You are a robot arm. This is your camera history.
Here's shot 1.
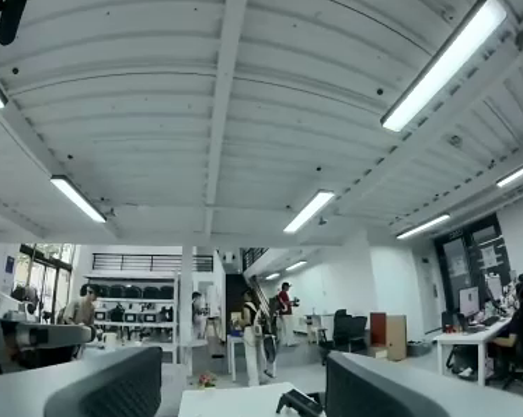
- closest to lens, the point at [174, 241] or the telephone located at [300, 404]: telephone located at [300, 404]
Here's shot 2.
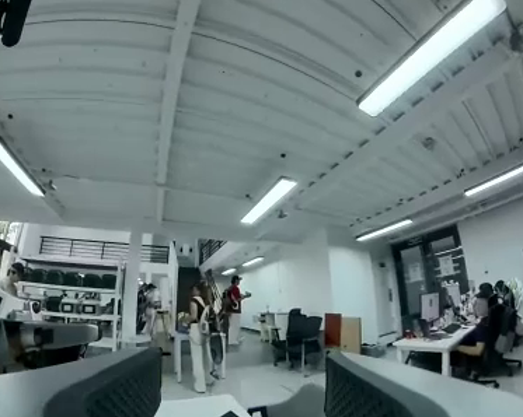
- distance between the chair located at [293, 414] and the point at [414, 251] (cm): 540
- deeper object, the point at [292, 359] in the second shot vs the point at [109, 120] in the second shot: point at [292, 359] in the second shot
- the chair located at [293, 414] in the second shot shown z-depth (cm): 86
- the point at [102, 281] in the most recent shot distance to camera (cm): 265
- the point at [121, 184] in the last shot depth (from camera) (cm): 237
